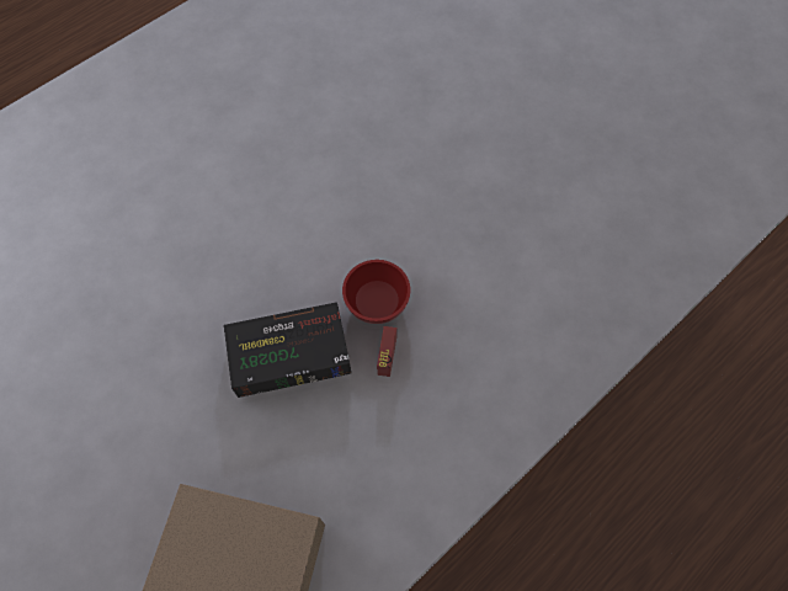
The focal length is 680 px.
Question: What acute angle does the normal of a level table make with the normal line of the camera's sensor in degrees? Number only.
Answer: 25

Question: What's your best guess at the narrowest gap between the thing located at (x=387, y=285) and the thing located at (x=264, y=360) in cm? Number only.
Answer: 0.9

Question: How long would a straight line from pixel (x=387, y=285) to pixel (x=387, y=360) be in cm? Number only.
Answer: 12.1

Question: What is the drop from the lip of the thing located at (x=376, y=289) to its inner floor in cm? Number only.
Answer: 3.2

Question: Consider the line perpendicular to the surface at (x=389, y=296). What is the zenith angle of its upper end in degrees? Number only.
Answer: 1

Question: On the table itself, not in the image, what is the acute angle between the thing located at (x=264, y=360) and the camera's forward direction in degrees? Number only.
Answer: 78

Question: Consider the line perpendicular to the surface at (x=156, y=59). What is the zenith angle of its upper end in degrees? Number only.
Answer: 0

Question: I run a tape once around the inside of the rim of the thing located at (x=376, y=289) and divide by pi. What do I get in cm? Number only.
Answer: 8.1

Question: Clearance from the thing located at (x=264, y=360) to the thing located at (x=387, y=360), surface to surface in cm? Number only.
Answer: 3.3

